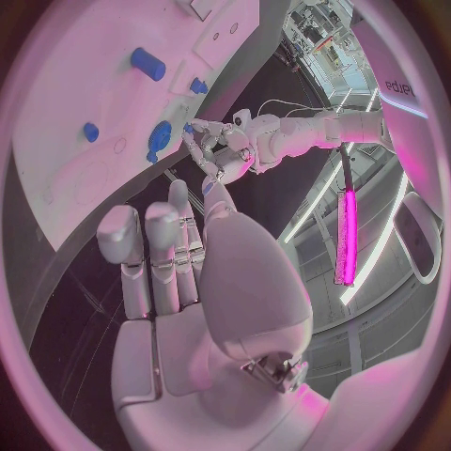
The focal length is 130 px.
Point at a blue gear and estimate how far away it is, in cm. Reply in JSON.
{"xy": [160, 136], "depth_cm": 22.0}
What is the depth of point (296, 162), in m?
0.981
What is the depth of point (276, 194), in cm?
110.7
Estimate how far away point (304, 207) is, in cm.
260.5
